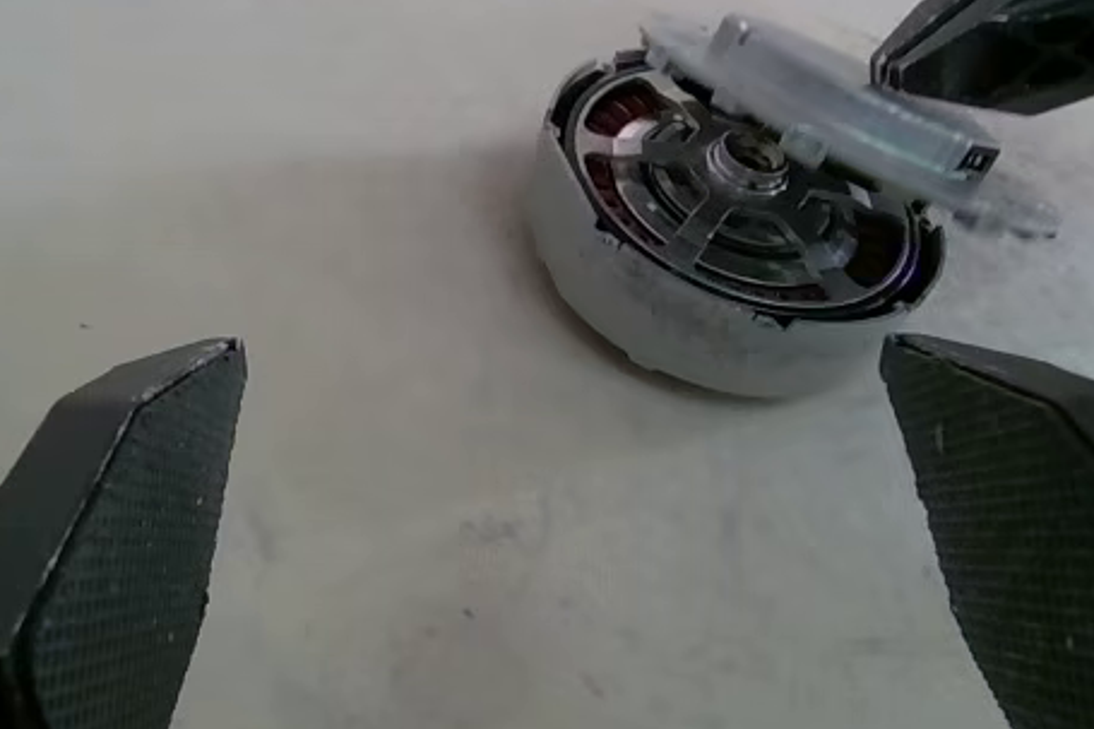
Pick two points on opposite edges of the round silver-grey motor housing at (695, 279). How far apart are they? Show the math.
Real span ≈ 5.7 cm
Edge pixels: (648, 366), (775, 133)
Span in the image = √((775 - 648)² + (366 - 133)²) = 265 px
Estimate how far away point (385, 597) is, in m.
0.15
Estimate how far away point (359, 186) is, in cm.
21.1
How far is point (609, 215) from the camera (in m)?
0.19
